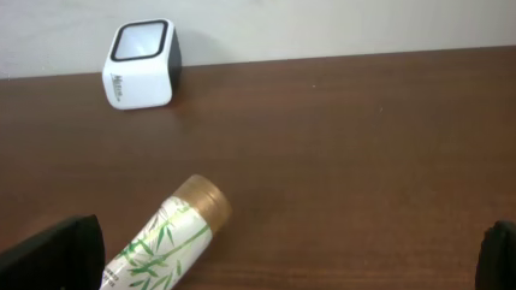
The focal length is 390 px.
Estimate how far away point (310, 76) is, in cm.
57.7
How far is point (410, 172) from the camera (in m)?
0.371
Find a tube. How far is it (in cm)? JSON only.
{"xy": [144, 272], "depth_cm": 25.9}
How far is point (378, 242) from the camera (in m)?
0.303
